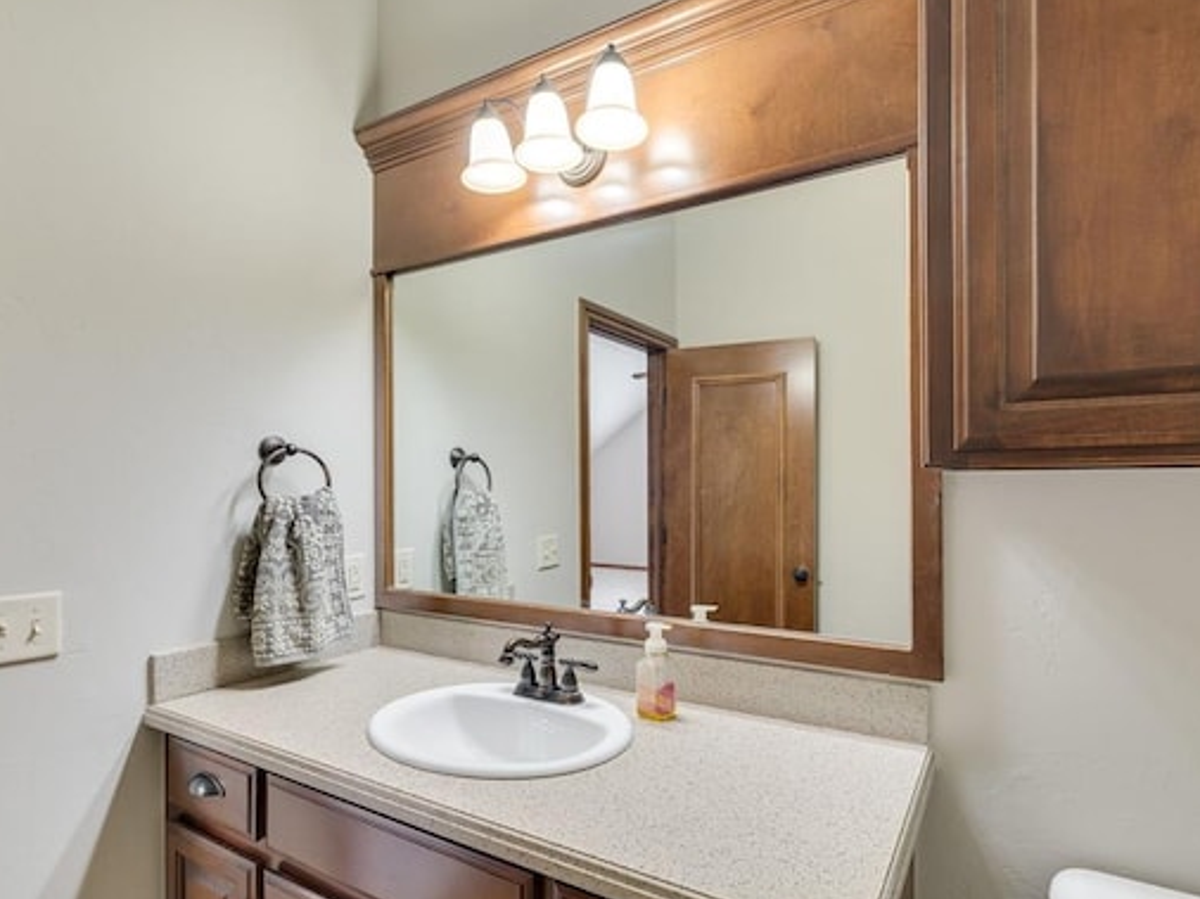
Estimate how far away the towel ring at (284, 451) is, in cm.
156.0
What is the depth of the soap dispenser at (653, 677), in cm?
124.2
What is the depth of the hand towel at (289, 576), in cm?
149.1
